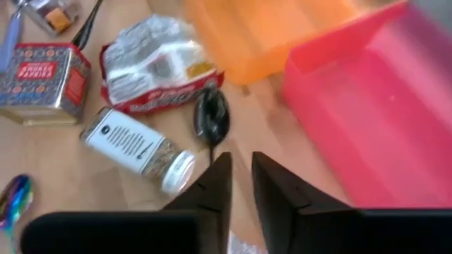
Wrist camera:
Input: If sunlight bounced off a mirror at the blue handle and landed on the white-labelled spice jar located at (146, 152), which way in the frame would the reflected light travel, left or right?
Output: Right
Input: Which one, the blue handle or the white-labelled spice jar, is not the rightmost of the two?
Output: The blue handle
